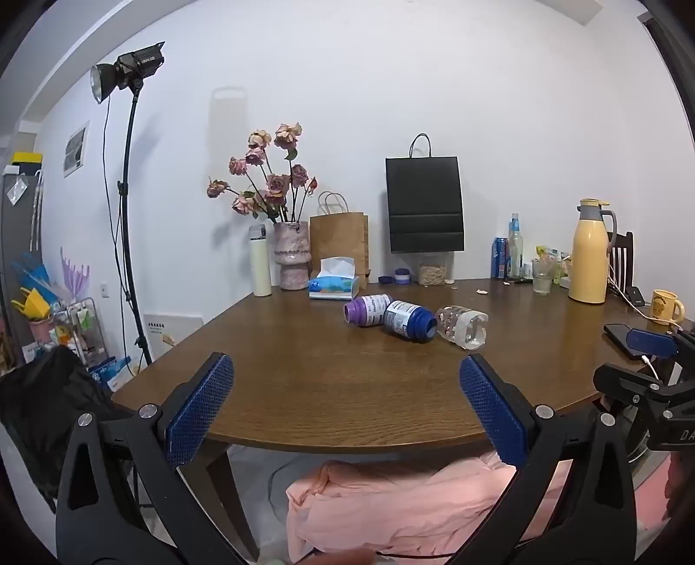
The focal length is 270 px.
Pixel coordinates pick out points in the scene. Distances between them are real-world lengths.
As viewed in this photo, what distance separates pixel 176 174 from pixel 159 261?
1.376 ft

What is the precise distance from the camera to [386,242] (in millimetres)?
983

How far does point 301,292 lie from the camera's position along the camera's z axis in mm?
892

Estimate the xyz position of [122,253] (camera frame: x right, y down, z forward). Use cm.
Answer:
(-120.2, -12.7, 106.9)

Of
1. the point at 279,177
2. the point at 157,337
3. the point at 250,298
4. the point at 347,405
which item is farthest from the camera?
the point at 157,337

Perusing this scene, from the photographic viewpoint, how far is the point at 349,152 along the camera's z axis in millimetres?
925

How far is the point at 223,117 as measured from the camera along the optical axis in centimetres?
91.8

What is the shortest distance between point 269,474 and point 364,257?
0.927m

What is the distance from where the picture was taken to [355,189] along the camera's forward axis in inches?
37.44

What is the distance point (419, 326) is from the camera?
17.92 inches

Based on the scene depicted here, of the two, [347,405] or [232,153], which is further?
[232,153]

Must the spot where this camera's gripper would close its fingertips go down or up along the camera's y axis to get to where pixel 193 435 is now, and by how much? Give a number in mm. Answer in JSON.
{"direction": "down", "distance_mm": 18}

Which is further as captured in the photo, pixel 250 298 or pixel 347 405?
pixel 250 298

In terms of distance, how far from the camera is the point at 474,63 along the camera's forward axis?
31.03 inches

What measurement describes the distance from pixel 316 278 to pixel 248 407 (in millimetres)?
532

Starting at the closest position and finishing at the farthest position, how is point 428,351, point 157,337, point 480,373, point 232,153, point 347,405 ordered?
point 480,373 → point 347,405 → point 428,351 → point 232,153 → point 157,337

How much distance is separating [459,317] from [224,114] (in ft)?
3.800

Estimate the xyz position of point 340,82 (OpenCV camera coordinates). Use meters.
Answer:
(-0.019, -0.776, 0.865)

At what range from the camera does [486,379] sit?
0.085 meters

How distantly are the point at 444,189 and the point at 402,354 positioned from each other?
1.995 ft

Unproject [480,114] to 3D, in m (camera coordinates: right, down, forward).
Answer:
(0.555, -0.668, 0.844)

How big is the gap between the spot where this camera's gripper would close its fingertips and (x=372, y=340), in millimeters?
379

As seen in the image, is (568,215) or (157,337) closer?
(568,215)

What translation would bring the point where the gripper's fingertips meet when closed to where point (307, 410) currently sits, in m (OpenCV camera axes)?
(-0.046, 0.128, 0.164)

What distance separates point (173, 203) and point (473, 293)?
1264 millimetres

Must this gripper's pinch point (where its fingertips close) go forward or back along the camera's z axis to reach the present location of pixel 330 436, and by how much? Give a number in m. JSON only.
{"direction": "forward", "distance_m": 0.119}

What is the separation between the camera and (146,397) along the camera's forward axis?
0.928 ft
